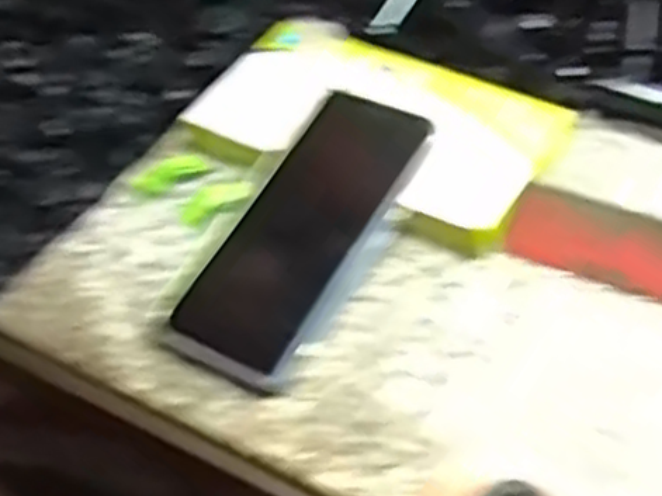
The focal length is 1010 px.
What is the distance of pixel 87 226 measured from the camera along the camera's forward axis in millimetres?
527

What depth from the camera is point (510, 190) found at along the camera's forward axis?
1.581 ft

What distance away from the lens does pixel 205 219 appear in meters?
0.517

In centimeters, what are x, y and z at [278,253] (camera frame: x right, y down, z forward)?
(-2.4, 0.3, 47.5)

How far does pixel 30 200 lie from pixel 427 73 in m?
0.231

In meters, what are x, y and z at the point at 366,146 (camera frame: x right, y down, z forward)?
(0.017, -0.049, 0.493)

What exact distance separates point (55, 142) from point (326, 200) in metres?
0.181

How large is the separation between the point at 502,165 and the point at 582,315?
0.088m

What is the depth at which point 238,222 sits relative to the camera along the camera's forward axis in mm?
494

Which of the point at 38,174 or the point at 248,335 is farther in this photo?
the point at 38,174

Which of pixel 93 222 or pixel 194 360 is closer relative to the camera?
pixel 194 360

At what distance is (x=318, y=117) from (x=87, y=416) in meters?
0.593

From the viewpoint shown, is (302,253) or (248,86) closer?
(302,253)

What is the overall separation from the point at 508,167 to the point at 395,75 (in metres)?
0.089

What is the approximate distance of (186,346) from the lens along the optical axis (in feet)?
1.514

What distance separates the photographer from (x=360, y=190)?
1.568ft

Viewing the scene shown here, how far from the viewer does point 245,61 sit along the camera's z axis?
0.571 metres

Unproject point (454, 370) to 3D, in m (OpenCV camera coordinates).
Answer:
(0.054, 0.054, 0.440)

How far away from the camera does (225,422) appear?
436mm

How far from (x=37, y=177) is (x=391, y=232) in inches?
8.73

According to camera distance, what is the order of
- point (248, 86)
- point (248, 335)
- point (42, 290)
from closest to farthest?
point (248, 335) → point (42, 290) → point (248, 86)

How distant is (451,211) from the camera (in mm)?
474

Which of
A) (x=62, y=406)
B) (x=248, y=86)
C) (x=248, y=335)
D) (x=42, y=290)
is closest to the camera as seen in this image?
(x=248, y=335)
